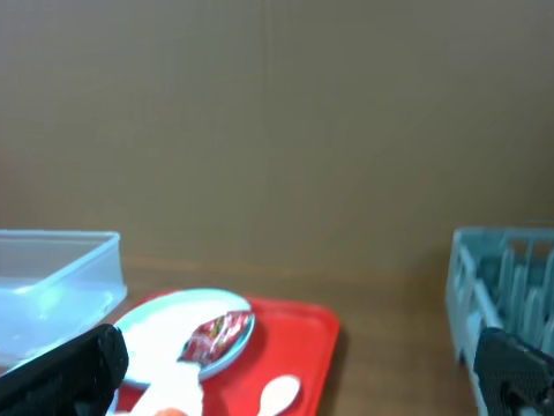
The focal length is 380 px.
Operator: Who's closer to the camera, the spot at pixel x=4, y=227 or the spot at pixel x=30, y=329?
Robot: spot at pixel x=30, y=329
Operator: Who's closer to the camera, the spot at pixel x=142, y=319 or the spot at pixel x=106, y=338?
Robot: spot at pixel x=106, y=338
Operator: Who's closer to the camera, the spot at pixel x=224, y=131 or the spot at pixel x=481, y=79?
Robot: spot at pixel x=481, y=79
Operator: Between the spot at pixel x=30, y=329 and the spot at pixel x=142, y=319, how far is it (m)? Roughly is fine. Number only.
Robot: 0.13
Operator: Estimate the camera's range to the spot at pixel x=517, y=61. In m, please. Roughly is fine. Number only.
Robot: 0.48
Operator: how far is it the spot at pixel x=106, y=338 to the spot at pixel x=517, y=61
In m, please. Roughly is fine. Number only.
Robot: 0.58
